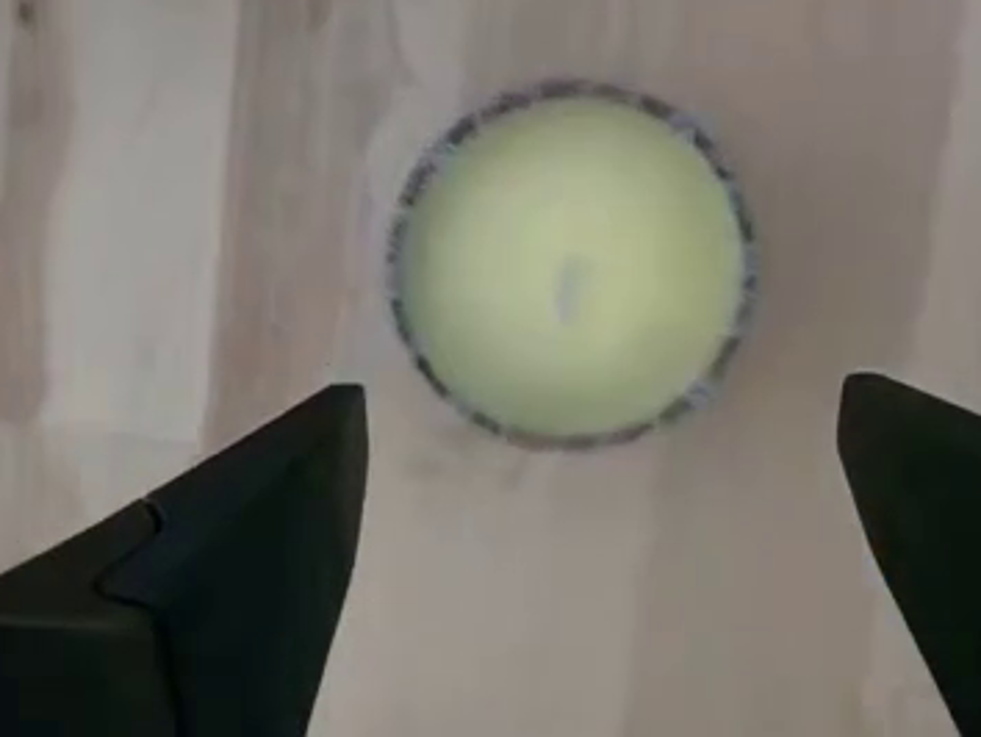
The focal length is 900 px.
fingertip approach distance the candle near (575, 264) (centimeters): 4.0
